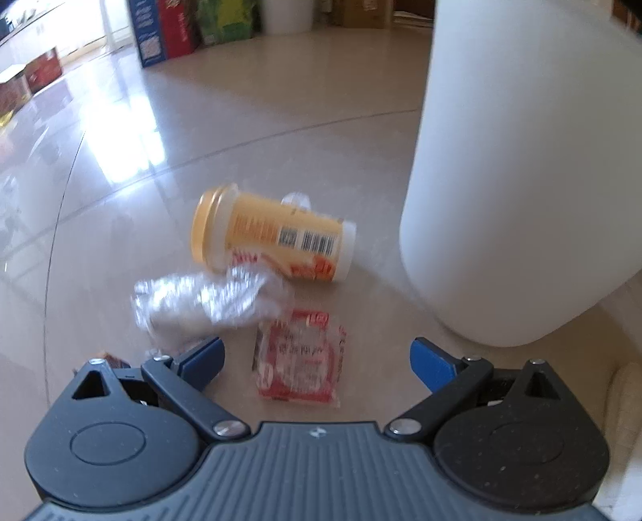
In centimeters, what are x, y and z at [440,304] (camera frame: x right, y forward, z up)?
(9.6, 22.1, -2.6)

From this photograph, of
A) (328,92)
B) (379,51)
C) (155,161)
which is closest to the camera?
(155,161)

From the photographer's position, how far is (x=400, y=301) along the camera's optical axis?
0.296 meters

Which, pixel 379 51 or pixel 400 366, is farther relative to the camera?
pixel 379 51

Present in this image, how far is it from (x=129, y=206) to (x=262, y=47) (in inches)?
31.35

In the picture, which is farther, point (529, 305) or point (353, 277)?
point (353, 277)

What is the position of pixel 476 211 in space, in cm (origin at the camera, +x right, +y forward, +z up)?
(8.6, 14.4, 3.3)

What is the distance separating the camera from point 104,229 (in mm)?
359

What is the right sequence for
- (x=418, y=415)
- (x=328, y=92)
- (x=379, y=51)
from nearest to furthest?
(x=418, y=415)
(x=328, y=92)
(x=379, y=51)

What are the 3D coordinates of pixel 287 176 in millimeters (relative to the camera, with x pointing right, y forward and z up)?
(-44, 407, 136)

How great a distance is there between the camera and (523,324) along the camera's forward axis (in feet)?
0.589

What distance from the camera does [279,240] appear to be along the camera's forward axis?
0.235 meters

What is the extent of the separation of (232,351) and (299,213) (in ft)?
0.444

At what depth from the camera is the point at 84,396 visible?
0.218 ft

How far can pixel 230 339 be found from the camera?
0.257 meters

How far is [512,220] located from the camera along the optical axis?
0.414ft

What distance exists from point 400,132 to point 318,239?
1.180 feet

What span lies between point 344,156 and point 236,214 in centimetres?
26.8

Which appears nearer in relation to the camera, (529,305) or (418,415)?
(418,415)

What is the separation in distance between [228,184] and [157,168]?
0.500ft

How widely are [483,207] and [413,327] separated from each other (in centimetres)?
16.6

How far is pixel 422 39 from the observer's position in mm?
1009

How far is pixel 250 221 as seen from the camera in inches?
9.00
